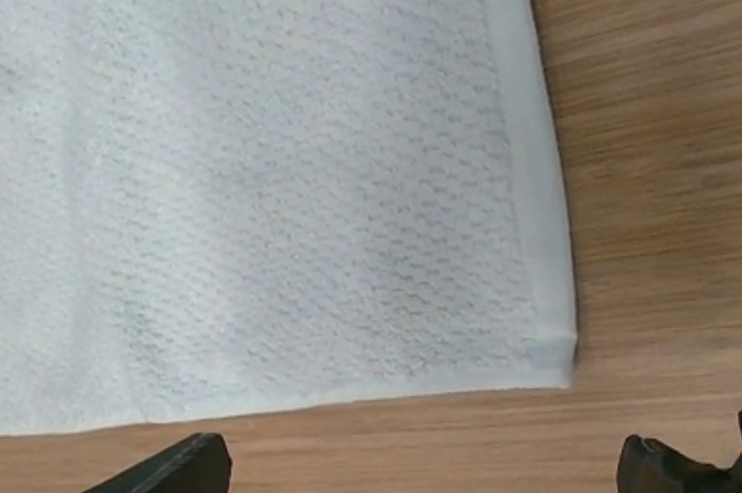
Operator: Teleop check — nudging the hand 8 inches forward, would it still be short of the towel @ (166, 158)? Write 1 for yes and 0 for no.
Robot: 0
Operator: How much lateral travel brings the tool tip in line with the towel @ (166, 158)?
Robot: left by 0.078 metres
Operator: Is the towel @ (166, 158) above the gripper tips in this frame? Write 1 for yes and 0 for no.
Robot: 1
